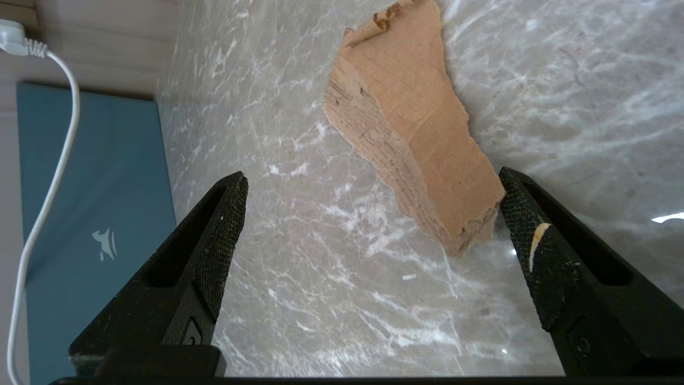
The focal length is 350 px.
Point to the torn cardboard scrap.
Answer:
[412, 155]

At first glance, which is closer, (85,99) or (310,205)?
(310,205)

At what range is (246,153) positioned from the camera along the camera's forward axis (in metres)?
0.302

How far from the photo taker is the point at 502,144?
127mm

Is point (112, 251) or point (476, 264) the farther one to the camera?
point (112, 251)

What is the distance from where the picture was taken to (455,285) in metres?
0.147

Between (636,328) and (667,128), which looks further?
(667,128)

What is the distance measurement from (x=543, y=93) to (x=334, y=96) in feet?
0.343

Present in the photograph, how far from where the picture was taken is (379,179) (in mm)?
175

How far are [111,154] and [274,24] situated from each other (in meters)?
0.423

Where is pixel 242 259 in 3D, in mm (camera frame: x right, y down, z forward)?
(-93, 63, 325)

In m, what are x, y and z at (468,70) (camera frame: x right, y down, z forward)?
(0.049, -0.047, 0.135)

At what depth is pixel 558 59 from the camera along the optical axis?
4.35 inches

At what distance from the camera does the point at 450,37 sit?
0.141 meters

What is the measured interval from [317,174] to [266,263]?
0.107 meters

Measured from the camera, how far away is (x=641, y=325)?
0.208ft

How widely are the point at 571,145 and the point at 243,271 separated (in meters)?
0.285

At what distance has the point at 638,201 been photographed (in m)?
0.097
